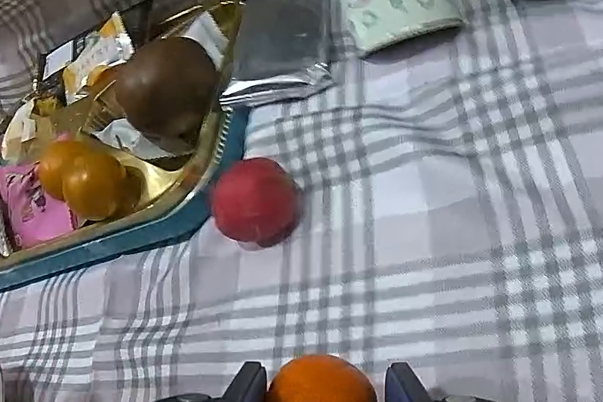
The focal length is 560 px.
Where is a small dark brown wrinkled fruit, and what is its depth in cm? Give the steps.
Position in the image: (163, 87)
Edge pixels: (142, 133), (188, 38)
Size in the image = sqrt((188 - 142)^2 + (133 - 38)^2) = 106 px
Physical size ≈ 6.1 cm
Distance = focal length * physical size / size in the image = 560 * 6.1 / 106 = 32.2 cm
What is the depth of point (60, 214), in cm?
32.8
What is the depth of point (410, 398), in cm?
10.7
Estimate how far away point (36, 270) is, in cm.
34.3
